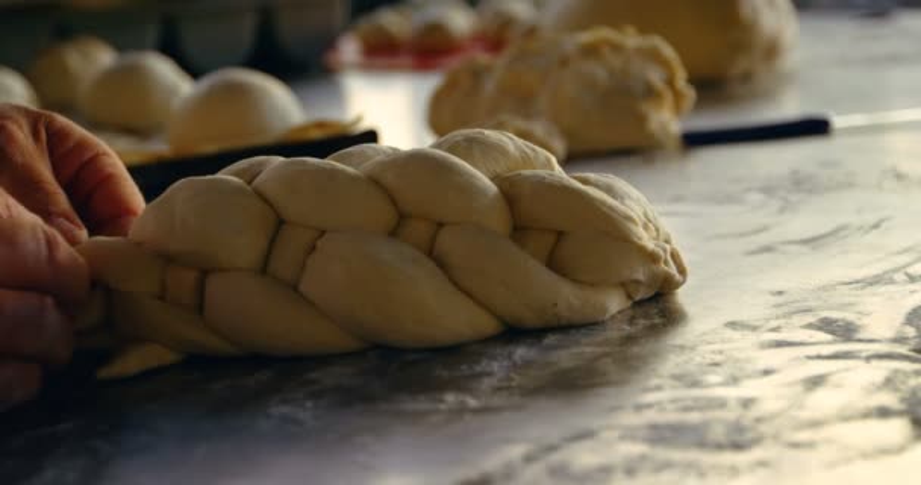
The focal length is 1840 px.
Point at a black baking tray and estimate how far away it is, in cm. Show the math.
Position in the image: (226, 158)
Opposite edges: (135, 179), (374, 134)
Apparent span = sqrt((374 - 135)**2 + (179 - 134)**2) = 243 px
True span ~ 12.9 cm
Depth = focal length * true span / apparent span = 1840 * 12.9 / 243 = 97.7 cm
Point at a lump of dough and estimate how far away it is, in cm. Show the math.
Position in the image: (574, 91)
Opposite edges: (435, 91), (693, 88)
Apparent span = sqrt((693 - 435)**2 + (91 - 88)**2) = 258 px
True span ~ 15.9 cm
Depth = focal length * true span / apparent span = 1840 * 15.9 / 258 = 113.4 cm
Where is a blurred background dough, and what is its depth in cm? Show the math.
Position in the image: (234, 112)
Opposite edges: (168, 126), (297, 99)
Apparent span = sqrt((297 - 168)**2 + (126 - 99)**2) = 132 px
True span ~ 8.4 cm
Depth = focal length * true span / apparent span = 1840 * 8.4 / 132 = 117.1 cm
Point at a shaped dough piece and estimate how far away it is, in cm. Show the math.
Position in the image: (377, 252)
Opposite edges: (100, 279), (664, 229)
Apparent span = sqrt((664 - 100)**2 + (279 - 229)**2) = 566 px
True span ~ 23.4 cm
Depth = focal length * true span / apparent span = 1840 * 23.4 / 566 = 76.1 cm
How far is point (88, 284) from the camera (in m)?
0.756
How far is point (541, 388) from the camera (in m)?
0.729
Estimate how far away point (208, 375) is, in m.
0.761
